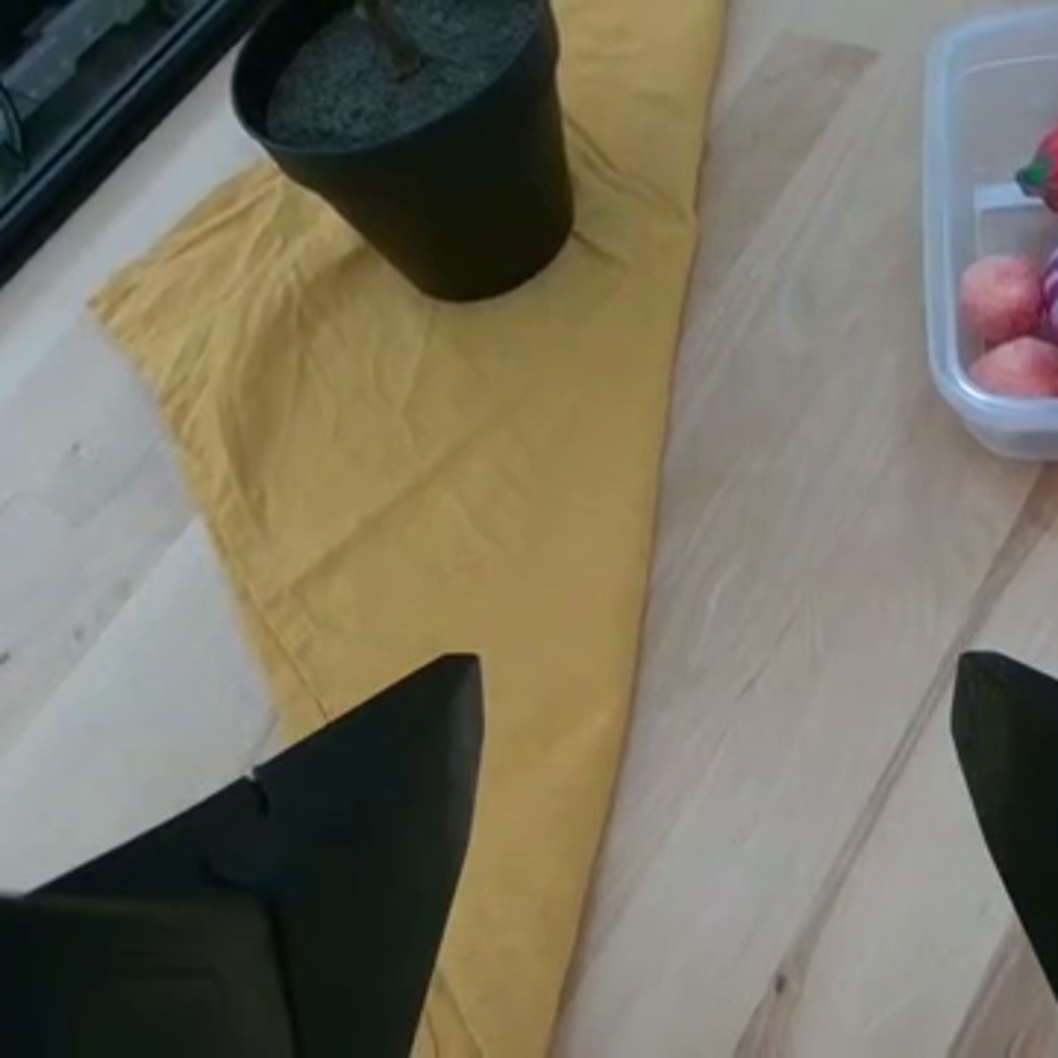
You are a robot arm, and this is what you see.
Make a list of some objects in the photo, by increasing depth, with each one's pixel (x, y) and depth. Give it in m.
1. pink round toy fruit: [1000, 295]; 0.308 m
2. black plant pot: [471, 201]; 0.342 m
3. yellow cloth: [389, 480]; 0.363 m

